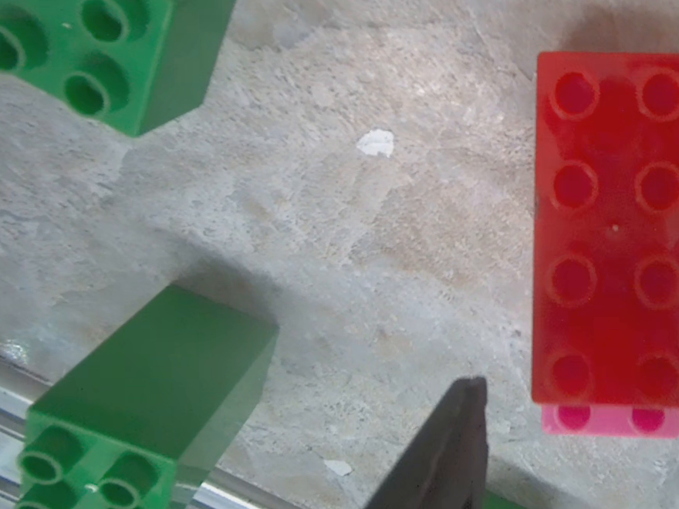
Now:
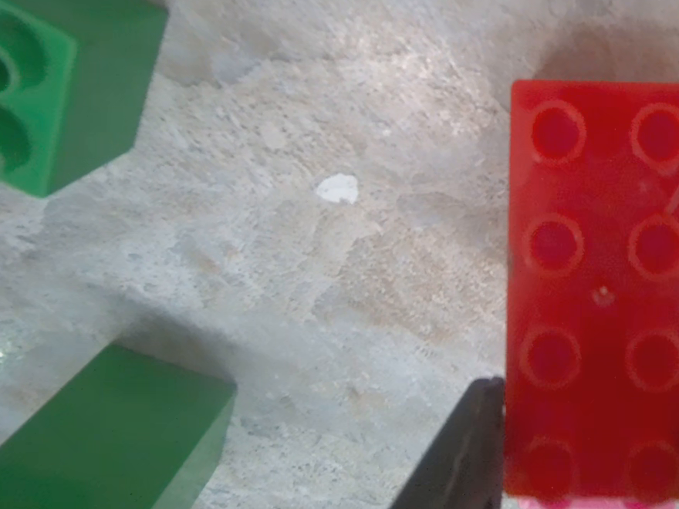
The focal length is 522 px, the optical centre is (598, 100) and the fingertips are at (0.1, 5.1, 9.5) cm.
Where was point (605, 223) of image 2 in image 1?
[616, 168]
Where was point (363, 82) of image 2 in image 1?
[402, 48]
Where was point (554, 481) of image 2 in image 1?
[576, 386]
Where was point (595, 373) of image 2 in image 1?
[607, 295]
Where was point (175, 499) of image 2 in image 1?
[216, 434]
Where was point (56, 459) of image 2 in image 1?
[114, 390]
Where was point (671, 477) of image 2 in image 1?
[674, 385]
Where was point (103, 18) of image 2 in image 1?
out of view
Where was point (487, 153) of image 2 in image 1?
[506, 111]
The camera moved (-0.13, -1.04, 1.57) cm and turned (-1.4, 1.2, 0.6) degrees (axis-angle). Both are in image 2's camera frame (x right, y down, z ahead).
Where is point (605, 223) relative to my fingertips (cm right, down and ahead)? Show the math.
Match in image 1: (616, 168)
Lens distortion: small
Without the rotation = (616, 168) rotated by (1.4, -1.2, -0.6) degrees = (606, 155)
Disparity in y = 155 - 223 = -68 px
Pixels from centre = 155 - 100 = 55 px
Depth = (focal length * move down - pixels from centre * move ahead) / disparity = (522 * (-1.04) - 55 * 1.57) / (-68) = (-542.88 - 86.35) / (-68) = -629.23 / (-68) = 9.3 cm
Right of the camera ≈ 0.1 cm
Down from the camera ≈ 2.0 cm
Offset = (right, down, depth) - fingertips = (0.1, 2.0, 9.3) - (0.1, 5.1, 9.5) = (0.0, -3.1, -0.2) cm
Would the fingertips close on that exact spot? no
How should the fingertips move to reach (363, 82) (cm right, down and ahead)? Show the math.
Match in image 1: (402, 48)
Lens distortion: small
Without the rotation = (402, 48) rotated by (1.4, -1.2, -0.6) degrees = (388, 37)
Disparity in y = 37 - 82 = -45 px
Pixels from centre = 37 - 100 = -63 px
Depth = (focal length * move down - pixels from centre * move ahead) / disparity = (522 * (-1.04) - (-63) * 1.57) / (-45) = (-542.88 - (-98.91)) / (-45) = -443.97 / (-45) = 9.9 cm
Right of the camera = (x - centre x) * depth / focal length = (363 - 598) * 9.9 / 522 = -4.5 cm
Down from the camera = (y - centre y) * depth / focal length = (82 - 100) * 9.9 / 522 = -0.3 cm
Offset = (right, down, depth) - fingertips = (-4.5, -0.3, 9.9) - (0.1, 5.1, 9.5) = (-4.6, -5.4, 0.4) cm
Would the fingertips close on that exact spot? no
